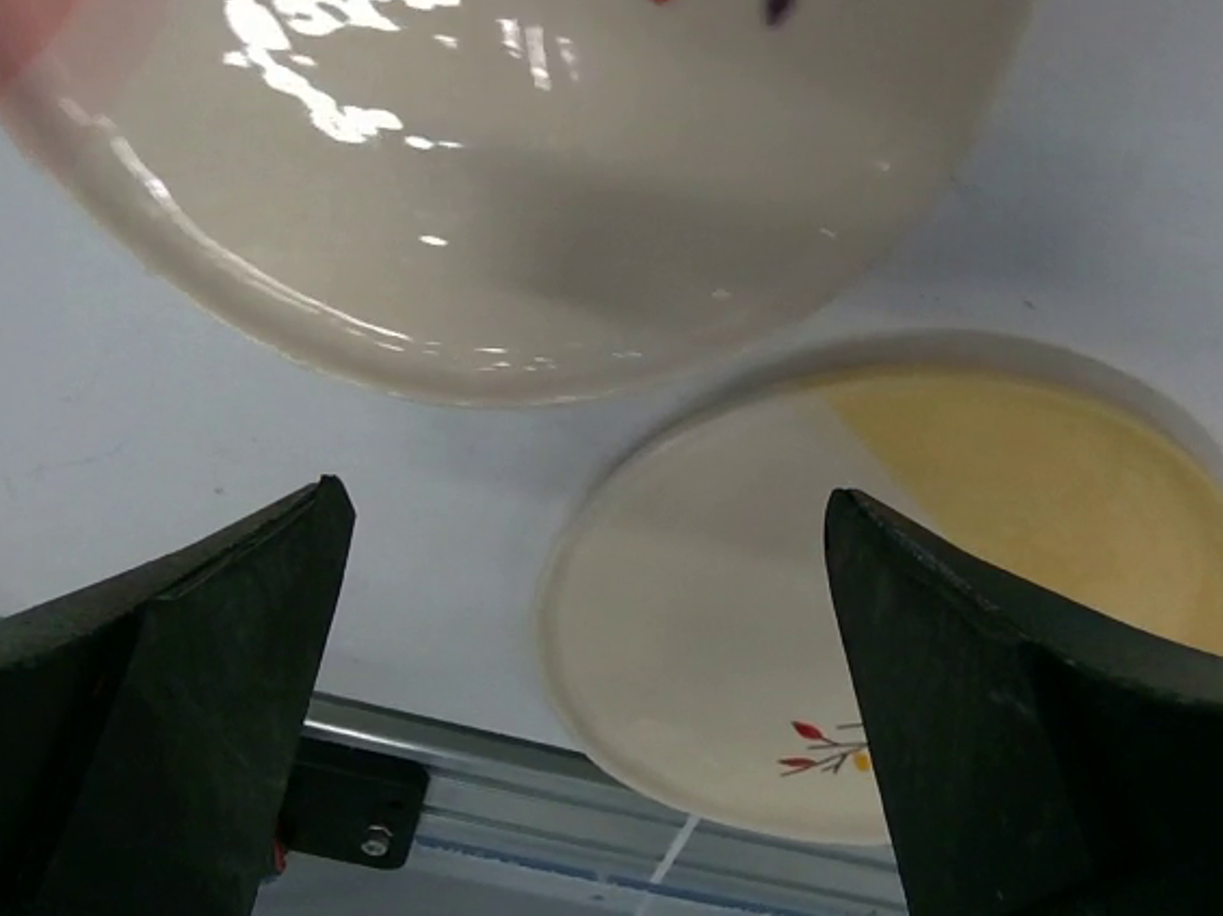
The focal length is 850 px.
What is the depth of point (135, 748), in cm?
8.5
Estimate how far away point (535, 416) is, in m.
0.229
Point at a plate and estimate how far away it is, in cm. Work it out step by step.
Location: (527, 137)
Opposite edges: (18, 139), (968, 139)
Apparent size = 968 − 18 = 950 px
Physical size ≈ 20.6 cm
Distance from the camera = focal length × physical size / apparent size = 850 × 20.6 / 950 = 18.4 cm
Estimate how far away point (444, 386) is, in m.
0.217
